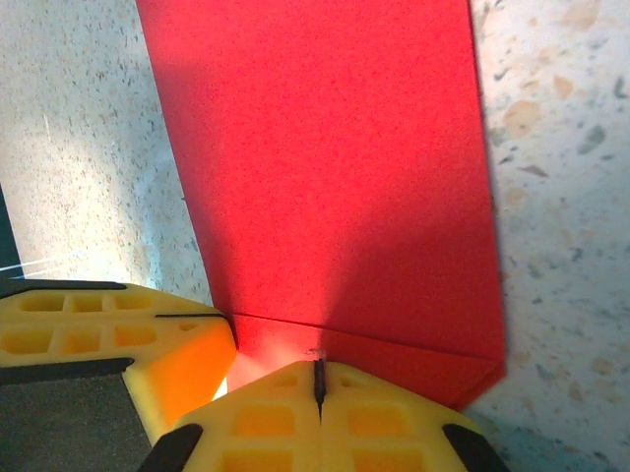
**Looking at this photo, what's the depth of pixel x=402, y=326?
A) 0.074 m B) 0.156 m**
A)

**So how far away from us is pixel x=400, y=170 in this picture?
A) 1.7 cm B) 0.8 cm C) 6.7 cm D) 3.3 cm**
C)

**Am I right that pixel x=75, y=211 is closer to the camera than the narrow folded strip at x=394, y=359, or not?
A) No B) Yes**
A)

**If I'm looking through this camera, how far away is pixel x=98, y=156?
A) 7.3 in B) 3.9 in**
A)

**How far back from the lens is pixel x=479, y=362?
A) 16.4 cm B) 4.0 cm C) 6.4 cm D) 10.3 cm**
C)

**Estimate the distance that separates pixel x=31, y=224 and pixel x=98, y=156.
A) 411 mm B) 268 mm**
B)

